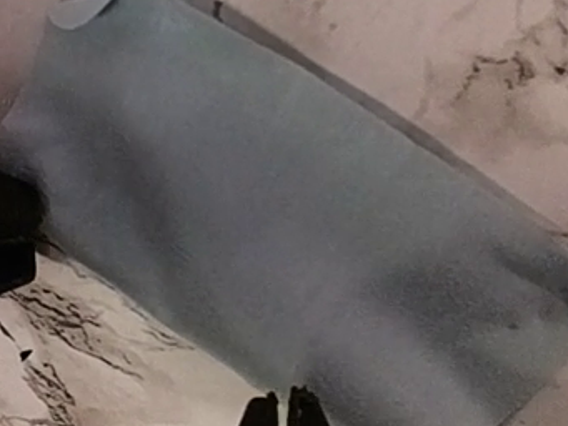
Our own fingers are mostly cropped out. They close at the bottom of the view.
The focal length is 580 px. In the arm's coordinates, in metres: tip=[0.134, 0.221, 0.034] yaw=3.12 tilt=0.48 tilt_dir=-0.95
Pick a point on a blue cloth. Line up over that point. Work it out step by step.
Blue cloth: at (290, 268)
Spot straight below the gripper: (316, 361)
Offset right in the picture ≈ -0.005 m
Offset up in the picture ≈ 0.021 m
Picture right, in the arm's axes = (cos(yaw), sin(yaw)) = (cos(3.12), sin(3.12)) = (-1.000, 0.022)
Picture up, in the arm's axes = (-sin(yaw), cos(yaw)) = (-0.022, -1.000)
Move = offset right × picture right + offset up × picture up = -0.005 × (-1.000, 0.022) + 0.021 × (-0.022, -1.000) = (0.005, -0.021) m
Target = tip + move = (0.134, 0.221) + (0.005, -0.021) = (0.139, 0.200) m
Length of the move = √(0.005² + (-0.021)²) = 0.022 m
Lined up to begin with (within 0.02 m)? 0.022 ≥ 0.02, so no
